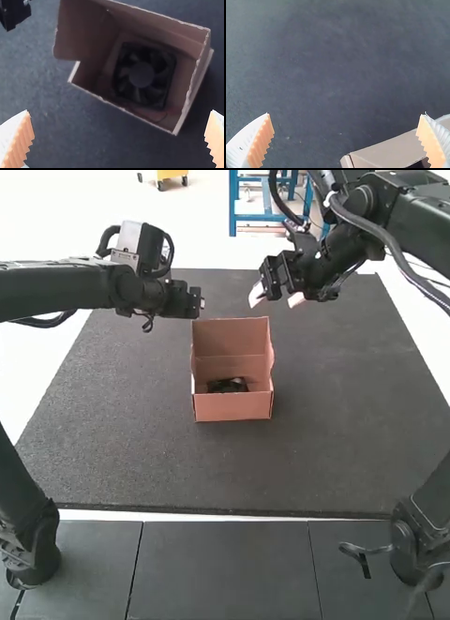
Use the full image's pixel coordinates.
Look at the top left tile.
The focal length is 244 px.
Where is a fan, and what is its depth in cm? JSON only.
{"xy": [144, 76], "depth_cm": 38.2}
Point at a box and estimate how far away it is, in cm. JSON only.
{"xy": [87, 27], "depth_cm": 32.7}
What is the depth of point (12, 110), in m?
0.480
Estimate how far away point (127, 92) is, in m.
0.390
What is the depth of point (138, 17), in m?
0.299
